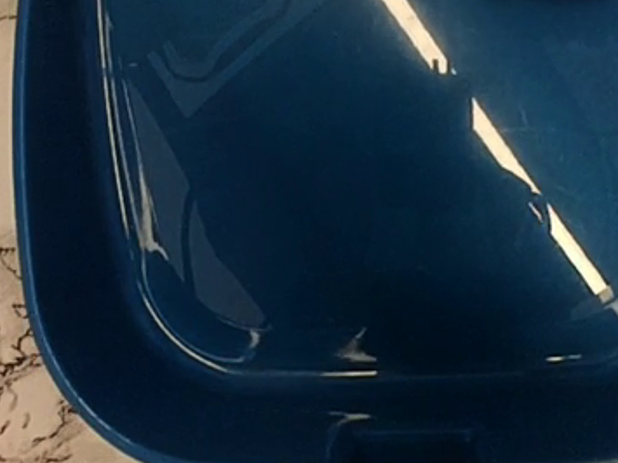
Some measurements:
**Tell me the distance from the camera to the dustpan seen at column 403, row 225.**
9.2 cm

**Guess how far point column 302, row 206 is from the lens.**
9.4 cm

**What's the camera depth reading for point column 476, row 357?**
9.2 cm

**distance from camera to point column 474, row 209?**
8.9 cm

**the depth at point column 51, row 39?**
8.8 cm

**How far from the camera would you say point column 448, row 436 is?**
7.7 cm

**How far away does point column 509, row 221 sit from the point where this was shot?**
8.9 cm

